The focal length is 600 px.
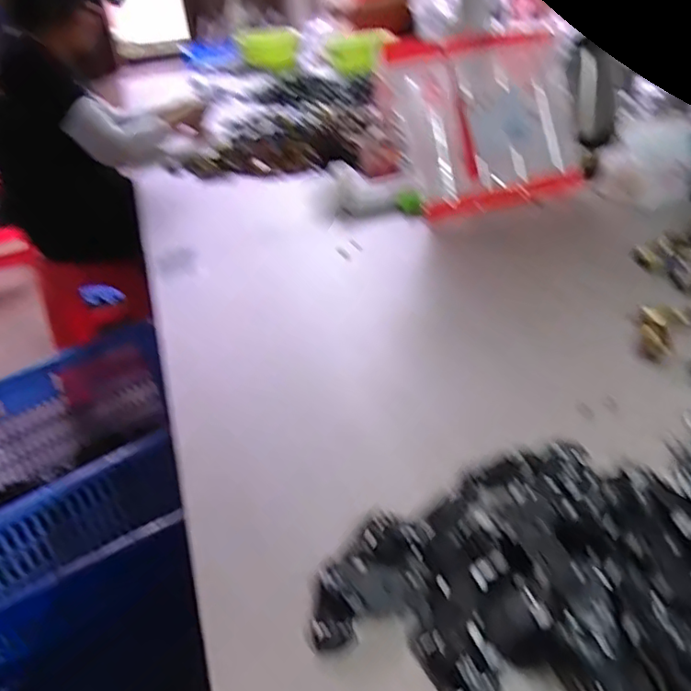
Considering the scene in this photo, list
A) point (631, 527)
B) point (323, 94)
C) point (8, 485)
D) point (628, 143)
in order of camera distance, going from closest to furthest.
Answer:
point (631, 527), point (628, 143), point (8, 485), point (323, 94)

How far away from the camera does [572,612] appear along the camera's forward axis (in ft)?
1.156

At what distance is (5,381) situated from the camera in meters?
1.315

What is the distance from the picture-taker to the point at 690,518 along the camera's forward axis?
391 millimetres

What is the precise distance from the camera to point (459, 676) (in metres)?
0.359

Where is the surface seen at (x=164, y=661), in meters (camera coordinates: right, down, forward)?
(-0.288, 0.504, 0.962)

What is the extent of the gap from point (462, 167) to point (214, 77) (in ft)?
6.577

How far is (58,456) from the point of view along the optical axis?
4.792ft

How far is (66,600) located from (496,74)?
104.7cm

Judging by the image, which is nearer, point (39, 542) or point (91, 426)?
point (39, 542)

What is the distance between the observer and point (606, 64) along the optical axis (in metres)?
1.165

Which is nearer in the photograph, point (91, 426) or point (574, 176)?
point (574, 176)

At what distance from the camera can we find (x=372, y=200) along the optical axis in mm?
1077

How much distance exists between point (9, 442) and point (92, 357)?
257 millimetres

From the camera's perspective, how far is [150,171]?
1.438m

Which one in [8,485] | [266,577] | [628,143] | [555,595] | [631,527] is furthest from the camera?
[8,485]

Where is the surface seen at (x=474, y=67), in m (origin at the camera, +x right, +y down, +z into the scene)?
(0.208, -0.448, 0.970)

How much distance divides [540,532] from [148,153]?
132.7 centimetres

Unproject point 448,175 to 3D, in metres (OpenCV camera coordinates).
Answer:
(0.170, -0.279, 0.990)

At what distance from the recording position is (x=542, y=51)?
99.6cm

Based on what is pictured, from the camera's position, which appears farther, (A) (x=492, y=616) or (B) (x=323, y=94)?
(B) (x=323, y=94)

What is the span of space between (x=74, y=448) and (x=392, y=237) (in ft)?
3.244

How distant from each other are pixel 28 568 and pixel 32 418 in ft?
1.370
